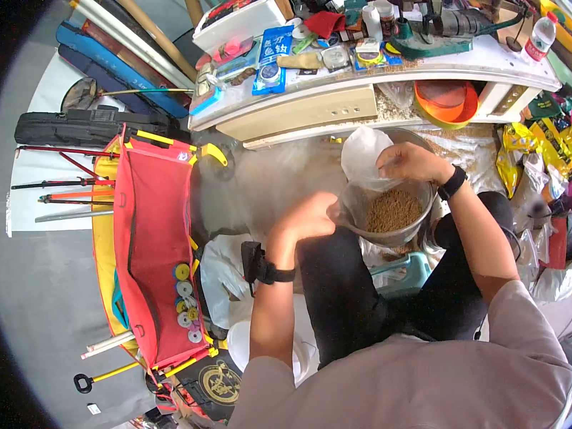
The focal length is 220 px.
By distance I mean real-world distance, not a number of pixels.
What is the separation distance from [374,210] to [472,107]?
597 millimetres

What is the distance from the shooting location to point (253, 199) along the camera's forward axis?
1.07 m

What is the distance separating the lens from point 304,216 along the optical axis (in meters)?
0.34

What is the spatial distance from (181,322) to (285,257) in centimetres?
70.3

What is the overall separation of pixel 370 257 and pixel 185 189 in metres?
0.80

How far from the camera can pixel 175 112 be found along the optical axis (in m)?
1.14

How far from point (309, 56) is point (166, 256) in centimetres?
80.0

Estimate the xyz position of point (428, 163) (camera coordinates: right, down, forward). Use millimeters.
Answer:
(218, -79, 279)

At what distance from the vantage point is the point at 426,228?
0.68 meters

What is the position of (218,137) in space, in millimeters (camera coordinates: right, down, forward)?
(-413, -455, 1214)

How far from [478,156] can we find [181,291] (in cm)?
131.2

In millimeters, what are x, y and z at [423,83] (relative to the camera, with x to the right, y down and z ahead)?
(451, -449, 532)

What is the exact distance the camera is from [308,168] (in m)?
0.94

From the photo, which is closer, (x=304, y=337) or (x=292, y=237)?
(x=292, y=237)

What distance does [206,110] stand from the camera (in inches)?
25.64

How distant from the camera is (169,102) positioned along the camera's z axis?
110.6 cm

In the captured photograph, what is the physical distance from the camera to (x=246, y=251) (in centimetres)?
36.8

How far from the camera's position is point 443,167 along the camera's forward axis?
0.27m

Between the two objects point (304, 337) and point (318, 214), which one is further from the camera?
point (304, 337)

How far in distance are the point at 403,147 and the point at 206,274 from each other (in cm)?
96.1
